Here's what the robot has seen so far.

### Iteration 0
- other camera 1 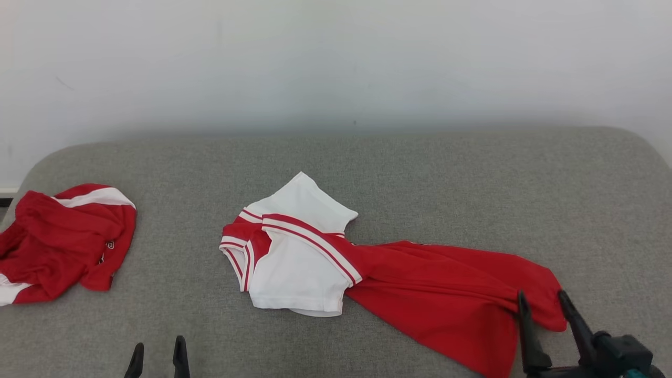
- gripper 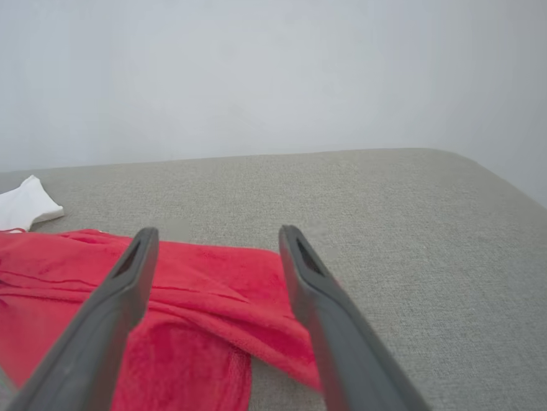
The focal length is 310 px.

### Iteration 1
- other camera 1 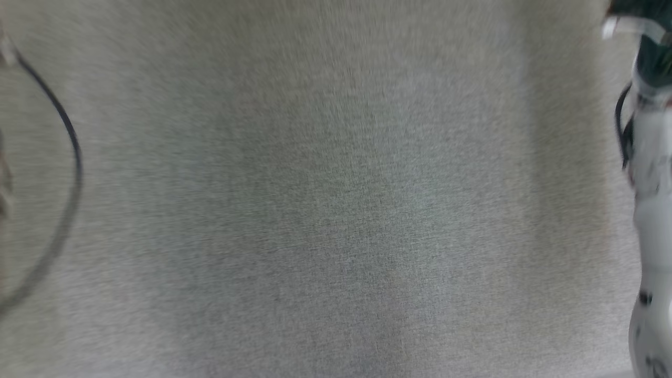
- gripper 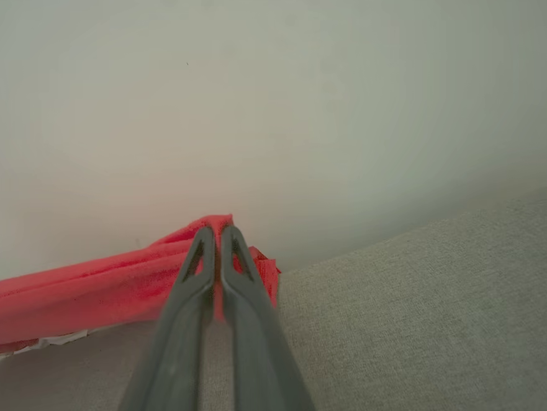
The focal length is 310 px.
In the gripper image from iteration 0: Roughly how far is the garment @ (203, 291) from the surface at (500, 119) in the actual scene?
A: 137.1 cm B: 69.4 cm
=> B
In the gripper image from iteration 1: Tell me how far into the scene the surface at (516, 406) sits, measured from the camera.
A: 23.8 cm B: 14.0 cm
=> B
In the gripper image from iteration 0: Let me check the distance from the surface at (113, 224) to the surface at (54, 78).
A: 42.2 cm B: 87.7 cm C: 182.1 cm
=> A
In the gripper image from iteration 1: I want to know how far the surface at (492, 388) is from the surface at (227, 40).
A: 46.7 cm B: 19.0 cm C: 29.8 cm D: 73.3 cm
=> C
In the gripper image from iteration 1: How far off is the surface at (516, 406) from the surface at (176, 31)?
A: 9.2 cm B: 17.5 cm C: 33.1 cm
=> C
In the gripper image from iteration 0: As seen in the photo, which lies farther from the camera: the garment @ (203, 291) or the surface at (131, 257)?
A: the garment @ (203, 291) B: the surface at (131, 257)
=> A
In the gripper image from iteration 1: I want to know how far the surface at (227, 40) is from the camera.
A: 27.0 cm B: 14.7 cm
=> A
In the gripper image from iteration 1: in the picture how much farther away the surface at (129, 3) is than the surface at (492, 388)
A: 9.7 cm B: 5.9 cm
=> A
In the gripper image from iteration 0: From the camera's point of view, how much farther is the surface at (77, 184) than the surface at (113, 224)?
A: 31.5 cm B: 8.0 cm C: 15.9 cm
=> B
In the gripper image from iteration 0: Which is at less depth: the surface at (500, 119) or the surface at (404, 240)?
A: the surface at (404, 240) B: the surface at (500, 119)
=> A
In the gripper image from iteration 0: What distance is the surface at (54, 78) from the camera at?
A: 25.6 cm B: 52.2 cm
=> B
